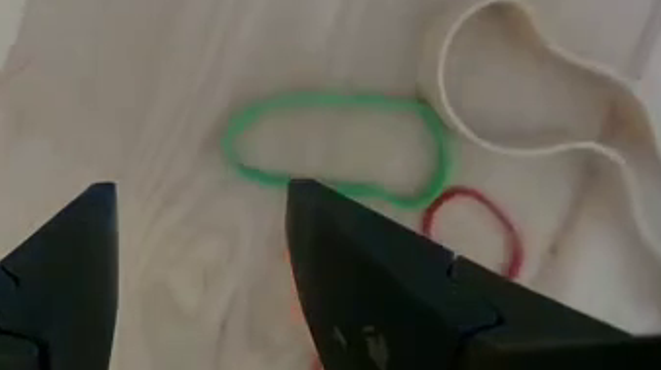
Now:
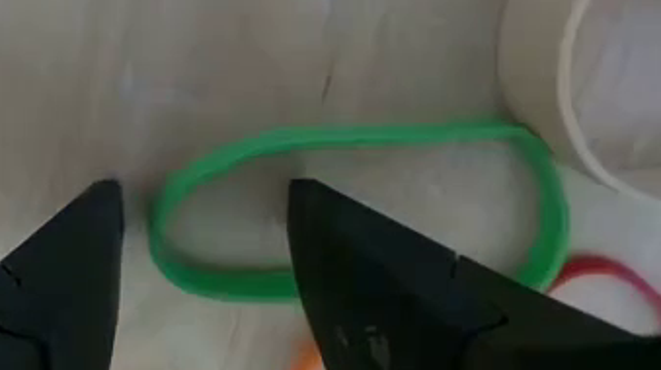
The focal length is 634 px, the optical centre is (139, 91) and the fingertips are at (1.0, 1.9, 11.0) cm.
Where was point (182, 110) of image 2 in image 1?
[248, 76]
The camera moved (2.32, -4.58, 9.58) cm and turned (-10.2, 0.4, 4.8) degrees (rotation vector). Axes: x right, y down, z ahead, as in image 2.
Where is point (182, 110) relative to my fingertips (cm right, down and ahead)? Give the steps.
In image 1: (248, 76)
Lens distortion: small
Corrected for the turn = (248, 76) rotated by (10.2, -0.4, -4.8) degrees = (239, -48)
Parallax in y = -48 - 110 = -158 px
Pixels from centre = -48 - 91 = -139 px
Depth = (focal length * move down - pixels from centre * move ahead) / parallax = (634 * (-4.58) - (-139) * 9.58) / (-158) = (-2903.72 - (-1331.62)) / (-158) = -1572.1 / (-158) = 9.9 cm
Right of the camera = (x - centre x) * depth / focal length = (182 - 139) * 9.9 / 634 = 0.7 cm
Down from the camera = (y - centre y) * depth / focal length = (110 - 91) * 9.9 / 634 = 0.3 cm
Offset = (right, down, depth) - fingertips = (0.7, 0.3, 9.9) - (1.0, 1.9, 11.0) = (-0.3, -1.6, -1.1) cm
Is that point where the fingertips would close? no
